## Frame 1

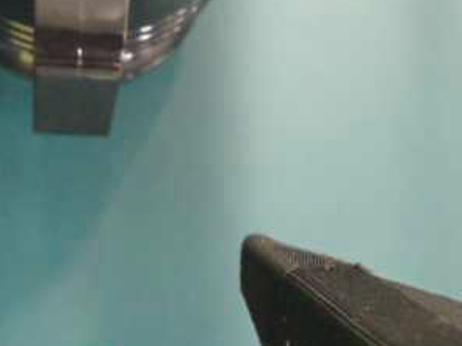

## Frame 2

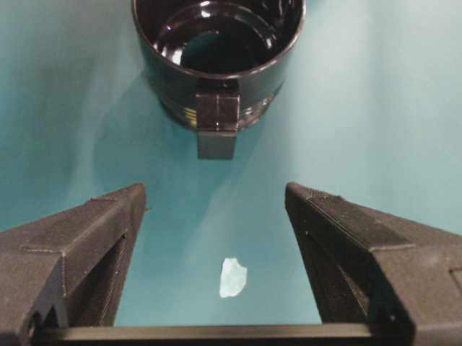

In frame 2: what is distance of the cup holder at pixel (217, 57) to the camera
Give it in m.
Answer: 0.226
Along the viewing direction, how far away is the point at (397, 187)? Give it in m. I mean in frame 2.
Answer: 0.227
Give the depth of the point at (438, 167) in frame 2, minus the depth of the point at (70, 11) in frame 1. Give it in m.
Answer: 0.066
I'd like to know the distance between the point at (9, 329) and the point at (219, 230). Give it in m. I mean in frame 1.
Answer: 0.052
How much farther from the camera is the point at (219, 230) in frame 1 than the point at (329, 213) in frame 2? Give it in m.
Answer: 0.100
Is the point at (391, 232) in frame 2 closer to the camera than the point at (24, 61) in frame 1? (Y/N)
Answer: Y
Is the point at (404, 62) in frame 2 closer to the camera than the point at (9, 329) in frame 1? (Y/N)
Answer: N
